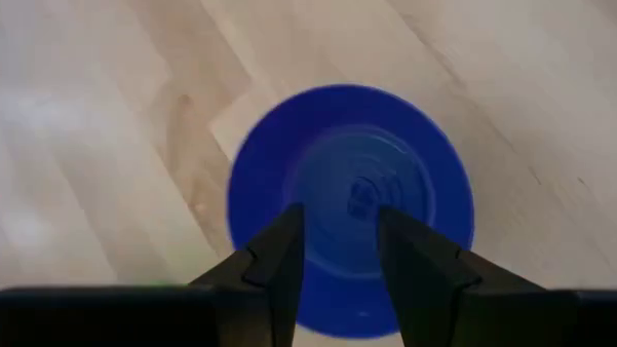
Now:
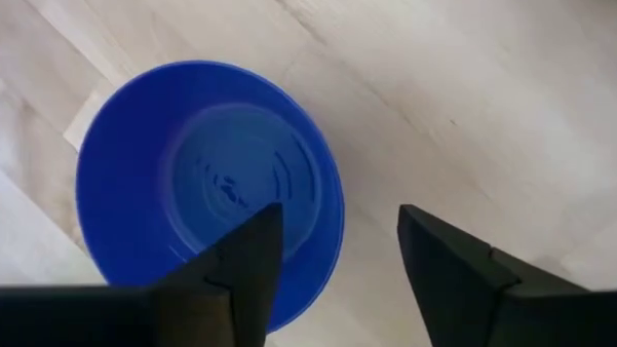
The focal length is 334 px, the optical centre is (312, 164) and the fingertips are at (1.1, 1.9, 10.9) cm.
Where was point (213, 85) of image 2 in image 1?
[368, 107]
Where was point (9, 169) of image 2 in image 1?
[159, 147]
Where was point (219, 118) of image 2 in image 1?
[352, 136]
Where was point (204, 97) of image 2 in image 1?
[355, 116]
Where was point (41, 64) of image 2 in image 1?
[206, 65]
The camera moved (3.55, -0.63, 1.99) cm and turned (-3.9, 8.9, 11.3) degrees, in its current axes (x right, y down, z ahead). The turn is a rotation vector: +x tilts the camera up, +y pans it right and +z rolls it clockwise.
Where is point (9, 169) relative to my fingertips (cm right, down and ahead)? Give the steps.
Same point in image 1: (159, 147)
Lens distortion: small
Without the rotation = (159, 147) rotated by (3.9, -8.9, -11.3) degrees = (88, 160)
Parallax in x = 88 - 9 = 79 px
Pixels from centre = 88 - 312 = -224 px
Depth = (focal length * move right - pixels from centre * move ahead) / parallax = (334 * 3.55 - (-224) * 1.99) / 79 = (1185.7 - (-445.76)) / 79 = 1631.46 / 79 = 20.7 cm
Right of the camera ~ -19.0 cm
Down from the camera ~ 0.3 cm
Offset = (right, down, depth) - fingertips = (-19.0, 0.3, 20.7) - (1.1, 1.9, 10.9) = (-20.1, -1.6, 9.8) cm
Between the fingers? no
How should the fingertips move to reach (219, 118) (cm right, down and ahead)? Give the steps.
Same point in image 1: (352, 136)
Lens distortion: small
Without the rotation = (352, 136) rotated by (3.9, -8.9, -11.3) degrees = (292, 111)
Parallax in x = 292 - 219 = 73 px
Pixels from centre = 292 - 312 = -20 px
Depth = (focal length * move right - pixels from centre * move ahead) / parallax = (334 * 3.55 - (-20) * 1.99) / 73 = (1185.7 - (-39.8)) / 73 = 1225.5 / 73 = 16.8 cm
Right of the camera = (x - centre x) * depth / focal length = (219 - 312) * 16.8 / 334 = -4.7 cm
Down from the camera = (y - centre y) * depth / focal length = (118 - 164) * 16.8 / 334 = -2.3 cm
Offset = (right, down, depth) - fingertips = (-4.7, -2.3, 16.8) - (1.1, 1.9, 10.9) = (-5.8, -4.2, 5.9) cm
Between the fingers? no
